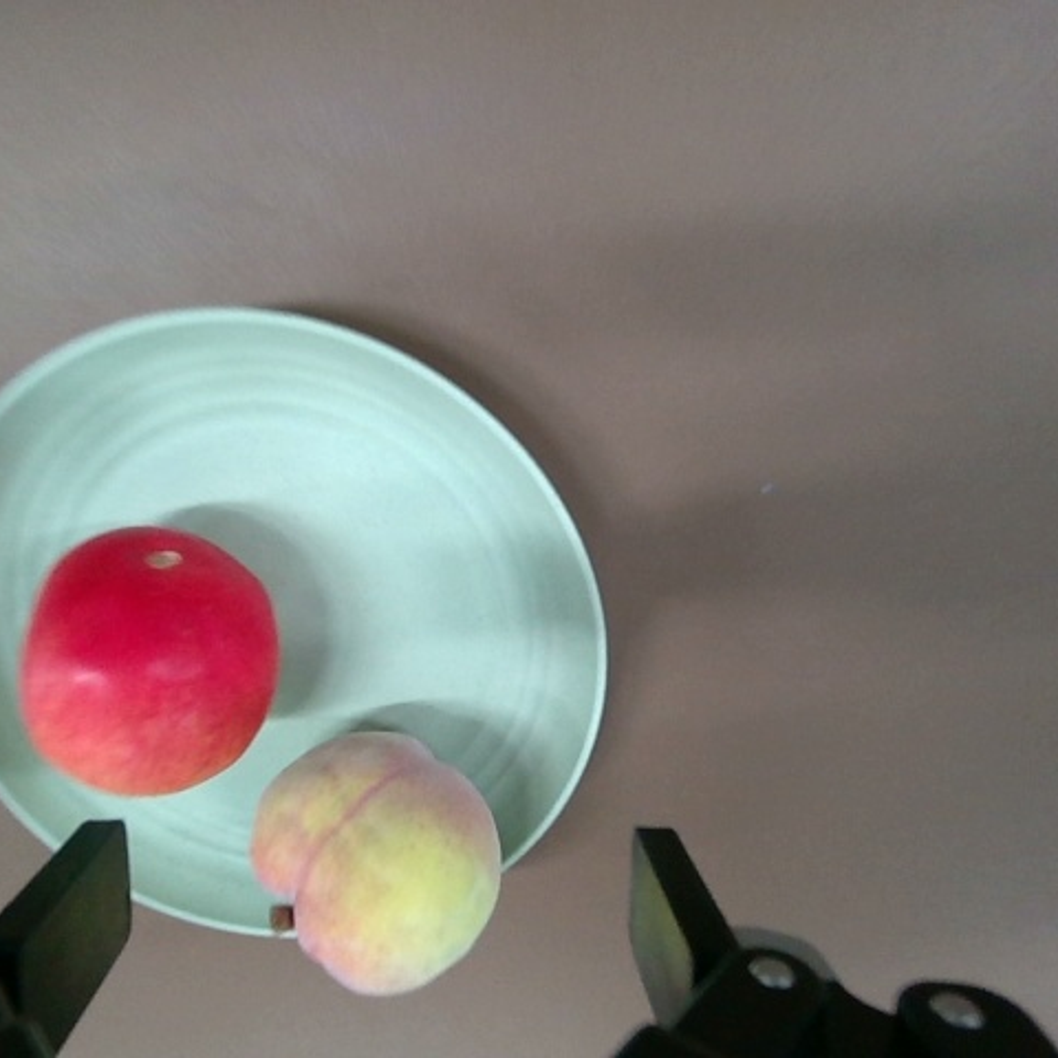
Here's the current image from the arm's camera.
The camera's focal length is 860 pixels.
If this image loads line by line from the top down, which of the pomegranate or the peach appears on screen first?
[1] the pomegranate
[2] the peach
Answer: 1
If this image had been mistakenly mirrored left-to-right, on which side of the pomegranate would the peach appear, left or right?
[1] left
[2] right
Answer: 1
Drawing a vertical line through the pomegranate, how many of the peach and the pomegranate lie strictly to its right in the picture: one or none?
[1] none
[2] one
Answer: 2
